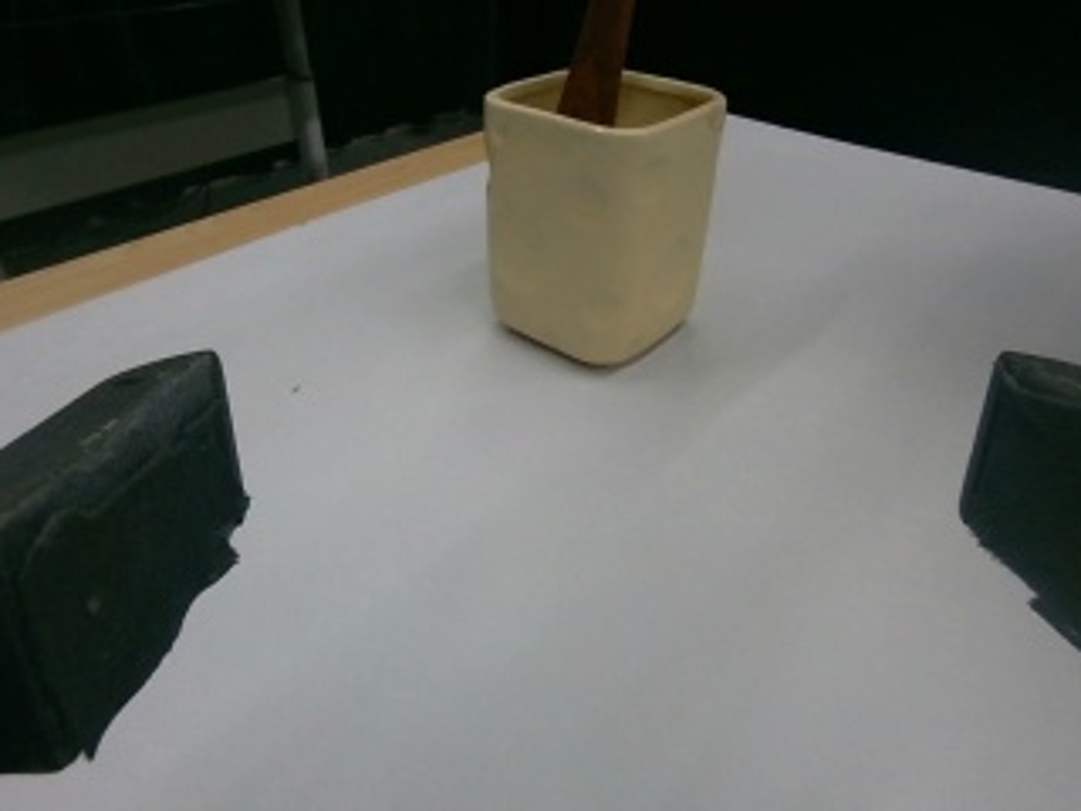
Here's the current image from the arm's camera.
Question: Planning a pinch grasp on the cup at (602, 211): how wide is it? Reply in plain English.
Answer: Close to 9.7 cm.

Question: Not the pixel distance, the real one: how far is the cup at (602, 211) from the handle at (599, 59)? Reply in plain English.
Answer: Best guess: 7.2 cm.

